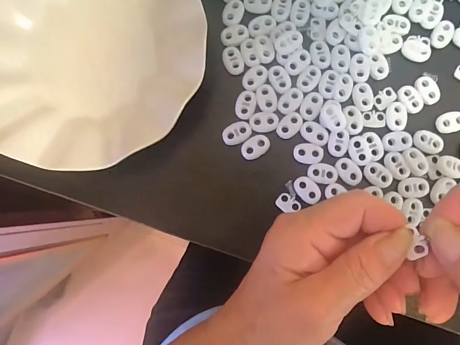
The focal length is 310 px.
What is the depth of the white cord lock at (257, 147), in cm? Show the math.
Edges: (241, 154), (269, 140)
True size ≈ 2.3 cm
Apparent size = √((269 - 241)² + (154 - 140)²) = 31 px
Distance = focal length · true size / apparent size = 310 · 2.3 / 31 = 23.0 cm
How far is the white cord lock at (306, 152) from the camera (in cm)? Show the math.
Edges: (293, 153), (323, 153)
True size ≈ 2.3 cm
Apparent size = 323 - 293 = 30 px
Distance = focal length · true size / apparent size = 310 · 2.3 / 30 = 23.8 cm
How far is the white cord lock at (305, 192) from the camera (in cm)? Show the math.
Edges: (296, 178), (318, 201)
True size ≈ 2.4 cm
Apparent size = √((318 - 296)² + (201 - 178)²) = 32 px
Distance = focal length · true size / apparent size = 310 · 2.4 / 32 = 23.2 cm
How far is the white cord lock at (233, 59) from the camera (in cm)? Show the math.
Edges: (227, 46), (238, 75)
True size ≈ 2.4 cm
Apparent size = √((238 - 227)² + (75 - 46)²) = 31 px
Distance = focal length · true size / apparent size = 310 · 2.4 / 31 = 24.0 cm
